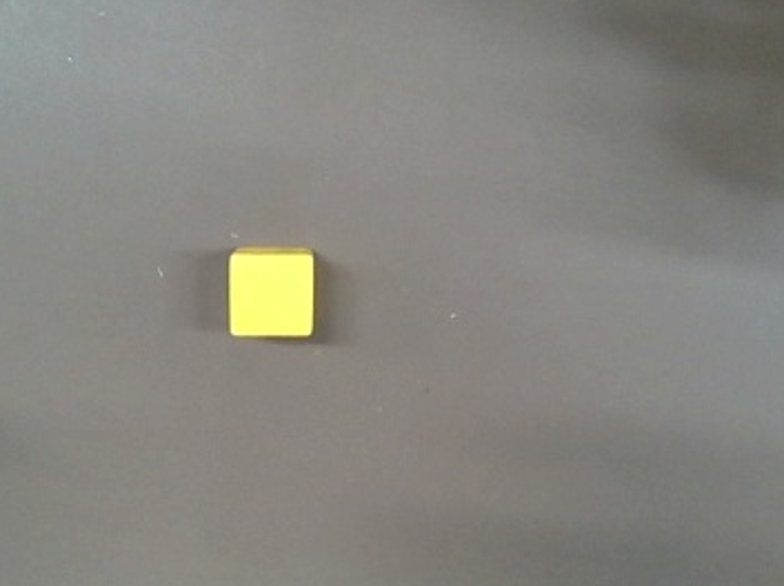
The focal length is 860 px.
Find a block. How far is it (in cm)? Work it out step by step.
Pixel: (274, 294)
Opposite edges: (273, 249), (273, 338)
Size in pixels = 338 - 249 = 89 px
Real size: about 5.3 cm
Depth = focal length * real size / size in pixels = 860 * 5.3 / 89 = 51.2 cm
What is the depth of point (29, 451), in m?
0.582
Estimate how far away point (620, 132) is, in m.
0.546
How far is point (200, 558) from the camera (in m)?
0.597
